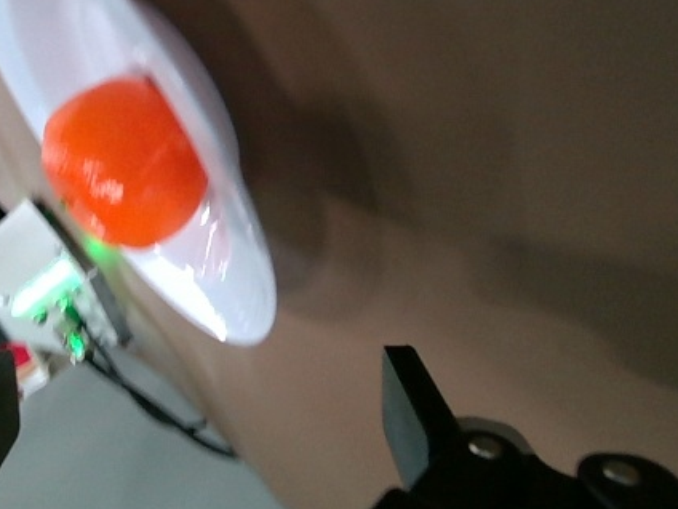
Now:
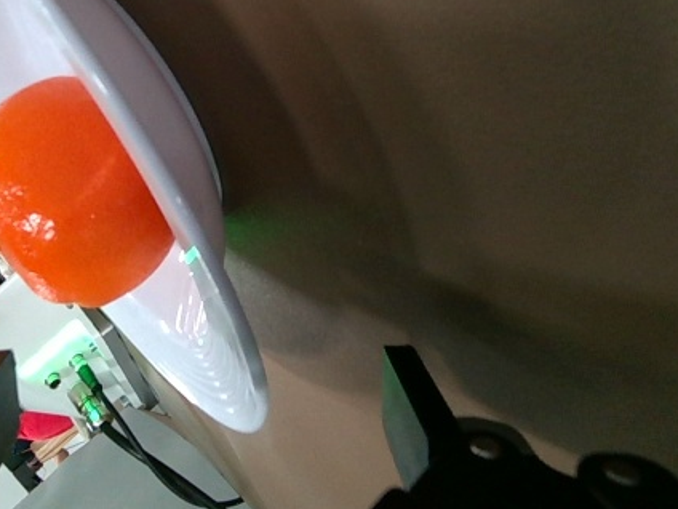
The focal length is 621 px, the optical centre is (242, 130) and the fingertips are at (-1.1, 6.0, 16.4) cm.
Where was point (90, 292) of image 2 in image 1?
[140, 239]
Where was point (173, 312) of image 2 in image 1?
[194, 256]
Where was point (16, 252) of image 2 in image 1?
[88, 211]
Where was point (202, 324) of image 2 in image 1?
[225, 265]
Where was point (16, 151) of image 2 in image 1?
[97, 132]
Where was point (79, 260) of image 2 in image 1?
[137, 215]
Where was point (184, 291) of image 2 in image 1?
[205, 241]
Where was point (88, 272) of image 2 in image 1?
[142, 225]
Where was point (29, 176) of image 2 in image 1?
[106, 153]
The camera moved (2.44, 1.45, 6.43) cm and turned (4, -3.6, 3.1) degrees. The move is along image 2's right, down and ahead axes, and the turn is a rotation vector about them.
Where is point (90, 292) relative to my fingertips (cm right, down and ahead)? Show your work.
Same point in image 1: (140, 239)
Lens distortion: small
Corrected for the turn = (140, 239) rotated by (-4, 3.6, -3.1) degrees = (186, 288)
Shift in x = 186 - 90 = 96 px
Pixels from centre = 186 - 242 = -56 px
Depth = (focal length · move right - pixels from centre · move ahead) / shift = (621 · 2.44 - (-56) · 6.43) / 96 = (1515.24 - (-360.08)) / 96 = 1875.32 / 96 = 19.5 cm
Right of the camera = (x - centre x) · depth / focal length = (90 - 242) · 19.5 / 621 = -4.8 cm
Down from the camera = (y - centre y) · depth / focal length = (292 - 130) · 19.5 / 621 = 5.1 cm
From the fingertips = (right, down, depth) - fingertips = (-4.8, 5.1, 19.5) - (-1.1, 6.0, 16.4) = (-3.7, -0.9, 3.1) cm
Would closing now pinch that exact spot? no
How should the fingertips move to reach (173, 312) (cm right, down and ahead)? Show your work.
Same point in image 1: (194, 256)
Lens distortion: small
Corrected for the turn = (194, 256) rotated by (-4, 3.6, -3.1) degrees = (241, 303)
Shift in x = 241 - 173 = 68 px
Pixels from centre = 241 - 242 = -1 px
Depth = (focal length · move right - pixels from centre · move ahead) / shift = (621 · 2.44 - (-1) · 6.43) / 68 = (1515.24 - (-6.43)) / 68 = 1521.67 / 68 = 22.4 cm
Right of the camera = (x - centre x) · depth / focal length = (173 - 242) · 22.4 / 621 = -2.5 cm
Down from the camera = (y - centre y) · depth / focal length = (312 - 130) · 22.4 / 621 = 6.6 cm
From the fingertips = (right, down, depth) - fingertips = (-2.5, 6.6, 22.4) - (-1.1, 6.0, 16.4) = (-1.4, 0.6, 6.0) cm
Would closing now pinch that exact spot? no
